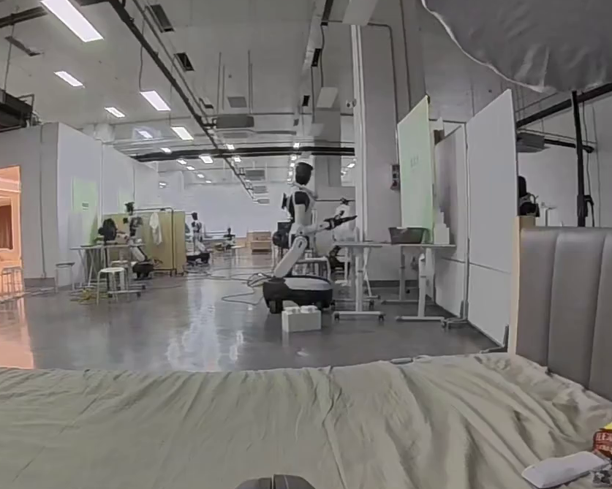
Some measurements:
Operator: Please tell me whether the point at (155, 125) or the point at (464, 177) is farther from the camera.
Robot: the point at (155, 125)
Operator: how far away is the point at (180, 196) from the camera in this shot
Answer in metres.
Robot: 7.25m
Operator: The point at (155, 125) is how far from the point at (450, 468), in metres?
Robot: 8.06m
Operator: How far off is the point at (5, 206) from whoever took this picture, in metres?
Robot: 6.23m
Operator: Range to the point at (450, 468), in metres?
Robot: 0.51m
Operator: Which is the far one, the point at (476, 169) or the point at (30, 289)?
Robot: the point at (30, 289)
